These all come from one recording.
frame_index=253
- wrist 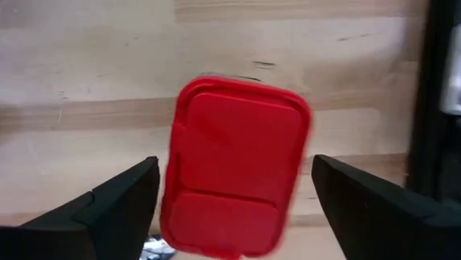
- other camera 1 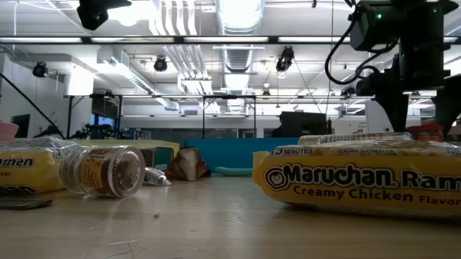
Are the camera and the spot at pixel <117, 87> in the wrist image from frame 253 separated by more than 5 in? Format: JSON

{"answer": true}

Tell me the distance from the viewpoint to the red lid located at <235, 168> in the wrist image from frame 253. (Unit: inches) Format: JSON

{"answer_in": 3.7}

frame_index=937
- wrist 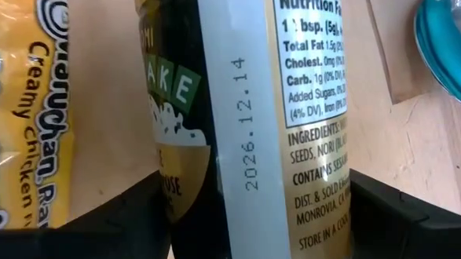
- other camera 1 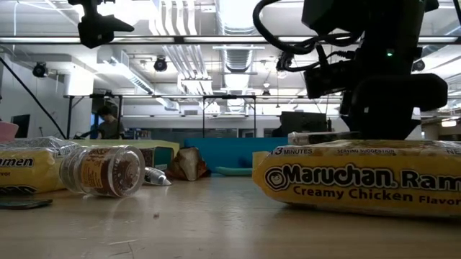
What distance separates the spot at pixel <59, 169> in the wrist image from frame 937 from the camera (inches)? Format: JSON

{"answer_in": 3.9}

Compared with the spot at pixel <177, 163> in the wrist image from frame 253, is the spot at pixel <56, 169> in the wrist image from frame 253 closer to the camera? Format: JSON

{"answer": false}

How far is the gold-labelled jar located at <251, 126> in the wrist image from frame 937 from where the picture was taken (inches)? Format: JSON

{"answer_in": 2.5}

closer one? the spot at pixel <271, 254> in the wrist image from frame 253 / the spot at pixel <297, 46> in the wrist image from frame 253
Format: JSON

{"answer": "spot at pixel <297, 46> in the wrist image from frame 253"}

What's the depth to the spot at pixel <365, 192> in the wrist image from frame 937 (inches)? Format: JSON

{"answer_in": 3.2}

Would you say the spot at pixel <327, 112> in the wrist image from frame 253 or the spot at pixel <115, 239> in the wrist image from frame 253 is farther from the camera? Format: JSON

{"answer": "spot at pixel <327, 112> in the wrist image from frame 253"}

